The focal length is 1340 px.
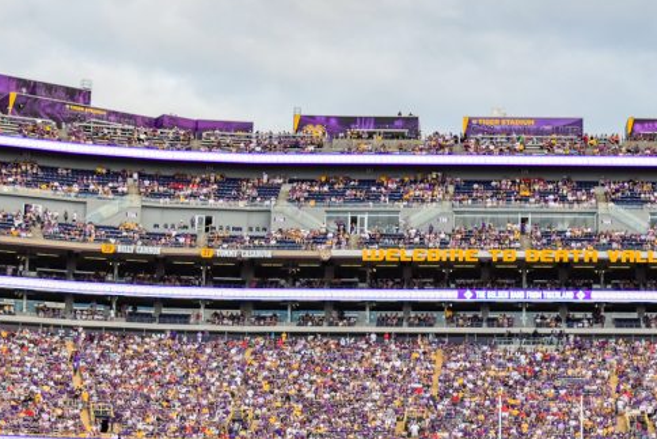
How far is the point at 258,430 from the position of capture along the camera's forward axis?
6042 cm

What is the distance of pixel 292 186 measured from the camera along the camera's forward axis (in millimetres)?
76450

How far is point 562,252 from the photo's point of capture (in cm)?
6711

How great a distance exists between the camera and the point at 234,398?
6256 centimetres

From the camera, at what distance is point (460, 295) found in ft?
221

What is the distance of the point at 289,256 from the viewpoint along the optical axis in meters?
69.2

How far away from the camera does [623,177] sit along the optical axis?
75.8 metres

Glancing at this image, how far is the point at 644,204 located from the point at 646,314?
8.59 m

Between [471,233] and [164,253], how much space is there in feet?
51.4

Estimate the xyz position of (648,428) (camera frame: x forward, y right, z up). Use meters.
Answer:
(58.33, 14.21, -9.34)

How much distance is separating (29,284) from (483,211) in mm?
23850

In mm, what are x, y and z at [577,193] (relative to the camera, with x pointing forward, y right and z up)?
(75052, 14084, 1491)

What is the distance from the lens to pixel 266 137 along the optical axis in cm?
7891

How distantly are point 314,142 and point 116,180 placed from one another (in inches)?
440

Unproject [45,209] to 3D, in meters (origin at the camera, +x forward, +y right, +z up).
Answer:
(74.45, -14.94, 0.46)

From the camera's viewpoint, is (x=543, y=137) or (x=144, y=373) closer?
(x=144, y=373)

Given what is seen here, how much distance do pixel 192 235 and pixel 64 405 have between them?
13.4 metres

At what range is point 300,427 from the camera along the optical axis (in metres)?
60.4

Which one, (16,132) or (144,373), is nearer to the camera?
(144,373)

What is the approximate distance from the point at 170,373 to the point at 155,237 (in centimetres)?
935
